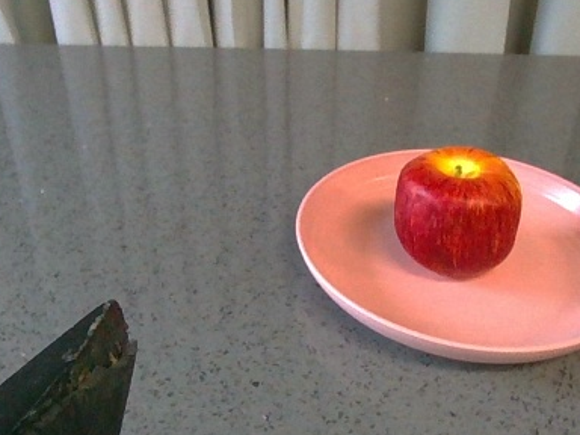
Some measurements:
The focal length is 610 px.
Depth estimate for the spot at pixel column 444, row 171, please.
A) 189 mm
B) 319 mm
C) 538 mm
B) 319 mm
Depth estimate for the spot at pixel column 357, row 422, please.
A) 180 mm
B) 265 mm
B) 265 mm
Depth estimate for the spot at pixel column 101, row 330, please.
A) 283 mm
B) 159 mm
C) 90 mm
C) 90 mm
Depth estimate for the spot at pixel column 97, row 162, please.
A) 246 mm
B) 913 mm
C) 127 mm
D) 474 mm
D) 474 mm
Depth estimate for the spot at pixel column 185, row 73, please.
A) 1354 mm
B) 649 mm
B) 649 mm
